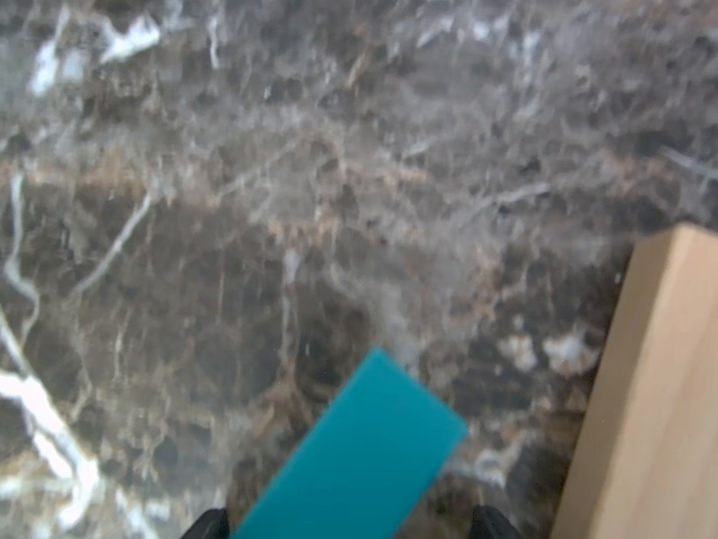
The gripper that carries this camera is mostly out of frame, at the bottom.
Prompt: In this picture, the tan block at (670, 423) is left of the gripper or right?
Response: Going by the photo, right.

